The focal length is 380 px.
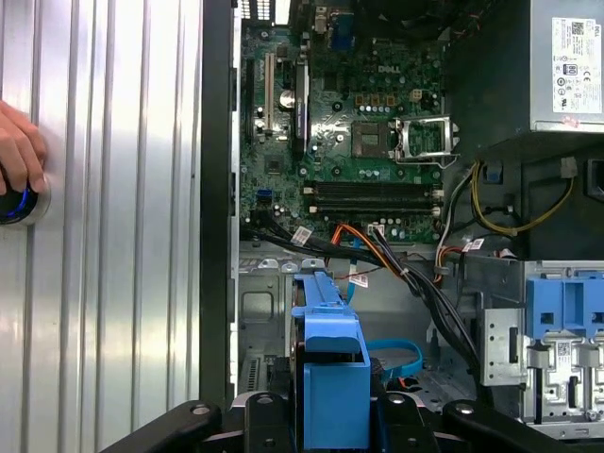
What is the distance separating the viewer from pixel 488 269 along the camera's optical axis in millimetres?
344

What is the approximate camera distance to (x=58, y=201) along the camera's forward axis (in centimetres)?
42.5

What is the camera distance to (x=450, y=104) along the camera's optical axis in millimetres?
433

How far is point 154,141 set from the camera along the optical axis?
0.43m

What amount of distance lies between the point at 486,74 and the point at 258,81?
23.7cm

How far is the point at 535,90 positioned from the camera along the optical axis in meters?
0.30

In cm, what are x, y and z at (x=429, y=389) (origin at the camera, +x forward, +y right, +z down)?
(38.1, 13.3, 16.2)

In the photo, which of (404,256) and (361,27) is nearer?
(361,27)

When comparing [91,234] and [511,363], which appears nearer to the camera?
[511,363]

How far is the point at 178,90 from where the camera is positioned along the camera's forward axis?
0.44m

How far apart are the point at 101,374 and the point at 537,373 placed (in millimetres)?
442

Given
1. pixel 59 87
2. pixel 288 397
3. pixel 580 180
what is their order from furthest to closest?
pixel 59 87 > pixel 580 180 > pixel 288 397

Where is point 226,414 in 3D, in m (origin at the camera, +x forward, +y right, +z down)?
(0.112, -0.022, 0.056)

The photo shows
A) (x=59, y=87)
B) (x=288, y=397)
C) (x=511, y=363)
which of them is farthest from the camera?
(x=59, y=87)

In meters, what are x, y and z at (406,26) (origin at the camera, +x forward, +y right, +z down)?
(0.368, 0.105, -0.202)

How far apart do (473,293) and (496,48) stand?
266 mm

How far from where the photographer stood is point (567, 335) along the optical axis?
0.974ft

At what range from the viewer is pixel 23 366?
0.42 m

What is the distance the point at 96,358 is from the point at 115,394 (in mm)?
48

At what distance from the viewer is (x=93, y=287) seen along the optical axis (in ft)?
1.40

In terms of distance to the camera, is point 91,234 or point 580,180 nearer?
point 580,180

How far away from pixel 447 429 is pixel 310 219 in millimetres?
324

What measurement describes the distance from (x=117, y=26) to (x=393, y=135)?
0.34m
